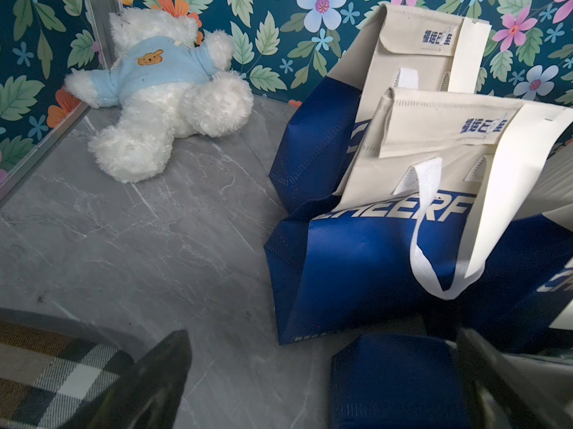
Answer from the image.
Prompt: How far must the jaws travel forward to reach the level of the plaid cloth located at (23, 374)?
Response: Still 2.2 inches.

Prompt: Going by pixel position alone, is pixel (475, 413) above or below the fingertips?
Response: In the picture, pixel (475, 413) is below the fingertips.

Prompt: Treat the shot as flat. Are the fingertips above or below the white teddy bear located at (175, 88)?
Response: The fingertips appear below the white teddy bear located at (175, 88) in the shot.

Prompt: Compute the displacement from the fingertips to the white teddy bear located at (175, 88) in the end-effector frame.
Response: Roughly 8.0 inches left, 1.4 inches up and 12.8 inches forward.

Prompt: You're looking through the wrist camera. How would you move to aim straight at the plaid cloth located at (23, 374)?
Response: That's 8.4 inches left and 4.2 inches down.

